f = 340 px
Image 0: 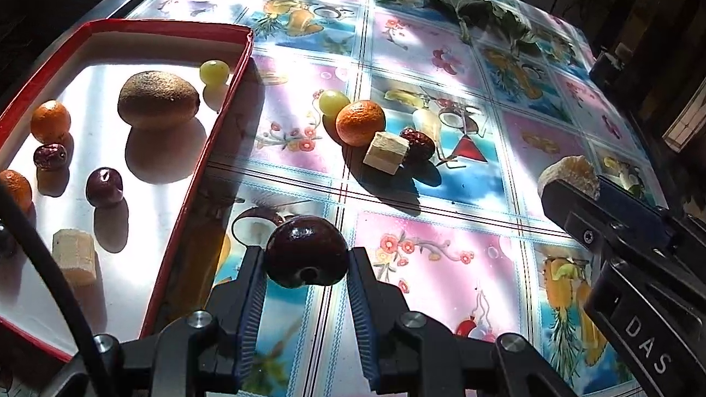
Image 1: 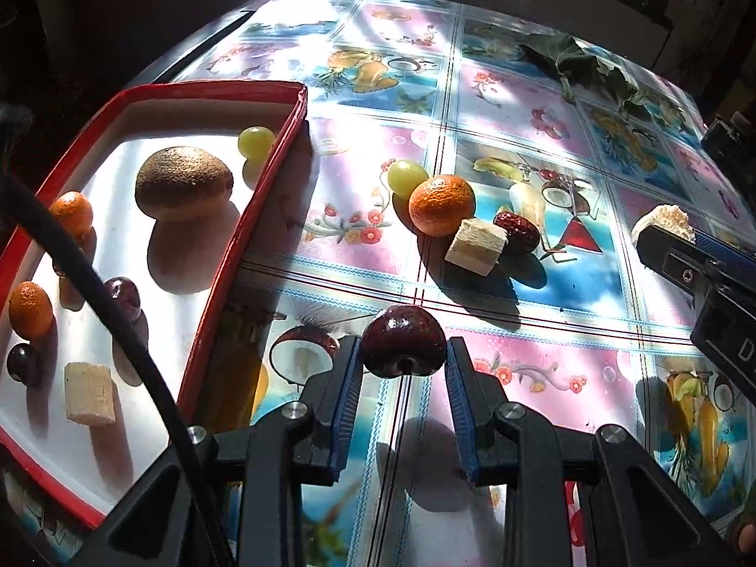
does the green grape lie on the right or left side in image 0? Left
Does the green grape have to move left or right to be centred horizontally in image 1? Right
